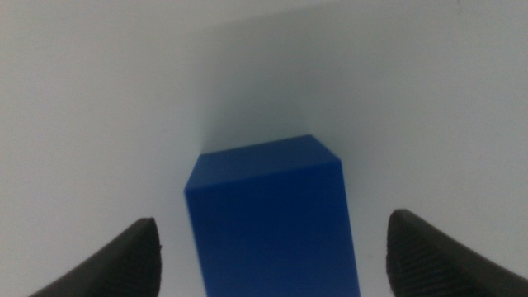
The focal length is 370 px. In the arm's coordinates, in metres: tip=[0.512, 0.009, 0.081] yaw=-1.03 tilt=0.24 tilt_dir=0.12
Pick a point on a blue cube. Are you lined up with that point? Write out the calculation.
Blue cube: pixel (272, 215)
Spot straight below the gripper: (269, 223)
Gap right in the picture ≈ 0.001 m
Gap up in the picture ≈ 0.004 m
Picture right, in the arm's axes = (cos(yaw), sin(yaw)) = (cos(-1.03), sin(-1.03)) = (0.515, -0.857)
Picture up, in the arm's axes = (-sin(yaw), cos(yaw)) = (0.857, 0.515)
Move = gap right × picture right + gap up × picture up = 0.001 × (0.515, -0.857) + 0.004 × (0.857, 0.515) = (0.004, 0.001) m
New position = tip + move = (0.512, 0.009) + (0.004, 0.001) = (0.516, 0.010) m
Distance to move = √(0.004² + 0.001²) = 0.004 m
Lined up (within 0.02 m)? 0.004 < 0.02, so yes
